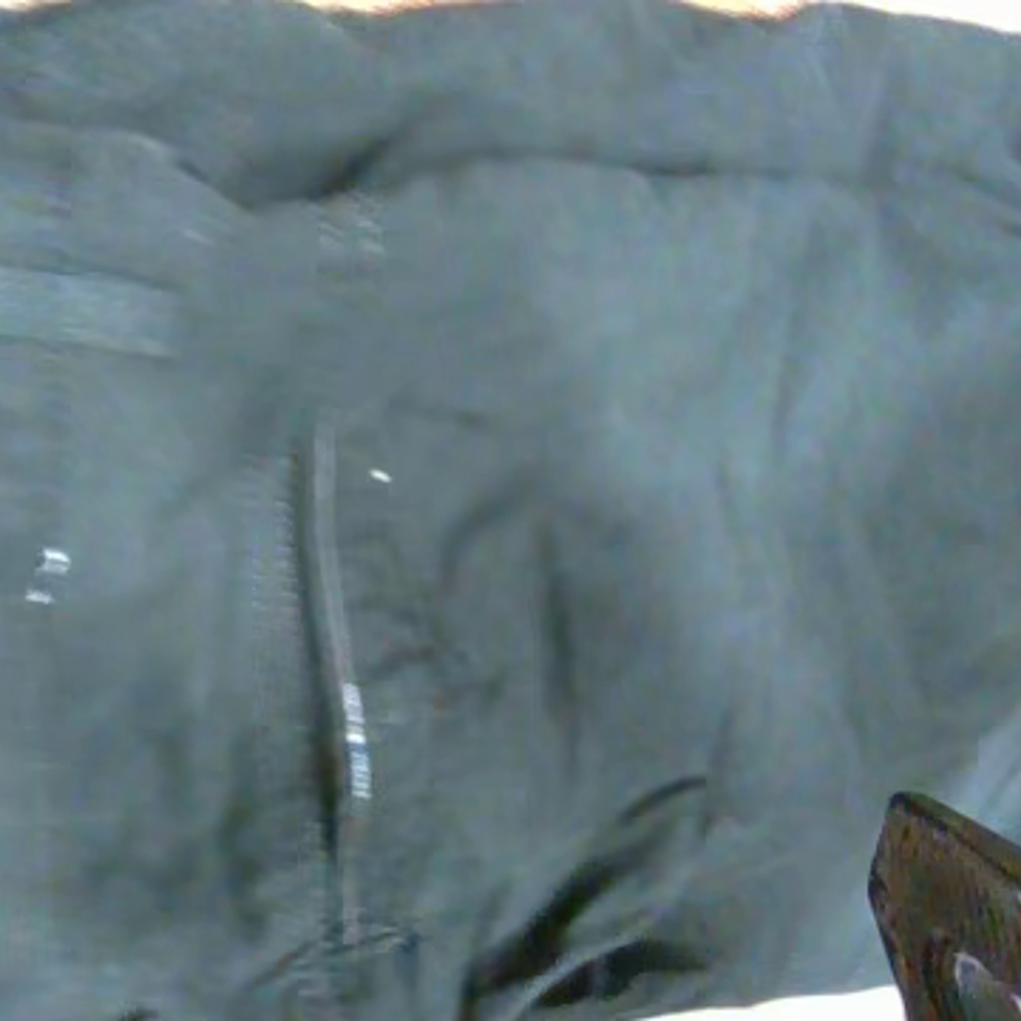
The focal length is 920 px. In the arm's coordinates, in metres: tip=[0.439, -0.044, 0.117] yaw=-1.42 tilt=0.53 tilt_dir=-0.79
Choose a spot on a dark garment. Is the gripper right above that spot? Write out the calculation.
Dark garment: pixel (551, 415)
Where the gripper would land: (186, 574)
Error right in the image: about 0.096 m
Error up in the image: about 0.036 m
Image right, in the arm's axes = (cos(yaw), sin(yaw)) = (cos(-1.42), sin(-1.42)) = (0.150, -0.989)
Image up, in the arm's axes = (-sin(yaw), cos(yaw)) = (0.989, 0.150)
Move = error right * image right + error up * image up = 0.096 * (0.150, -0.989) + 0.036 * (0.989, 0.150) = (0.050, -0.090) m
Goal = tip + move = (0.439, -0.044) + (0.050, -0.090) = (0.489, -0.134) m
Distance to move = sqrt(0.050^2 + (-0.090)^2) = 0.103 m
Lined up (within 0.02 m)? 0.103 >= 0.02, so no
